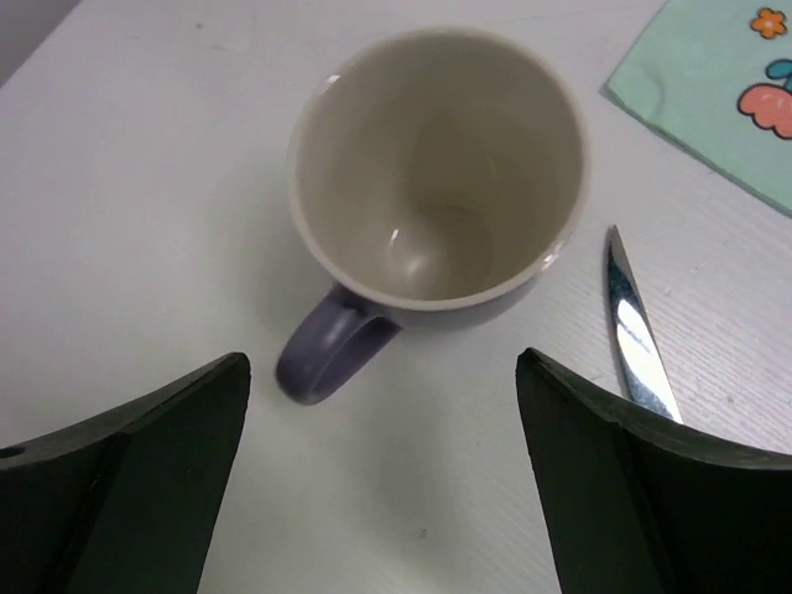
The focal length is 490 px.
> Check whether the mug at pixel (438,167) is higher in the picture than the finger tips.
Yes.
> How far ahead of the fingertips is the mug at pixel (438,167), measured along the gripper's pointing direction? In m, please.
0.077 m.
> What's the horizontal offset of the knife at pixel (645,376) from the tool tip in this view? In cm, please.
11.1 cm to the right.
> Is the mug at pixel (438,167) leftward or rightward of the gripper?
Right.
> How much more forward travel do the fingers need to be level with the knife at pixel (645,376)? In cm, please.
2.8 cm.
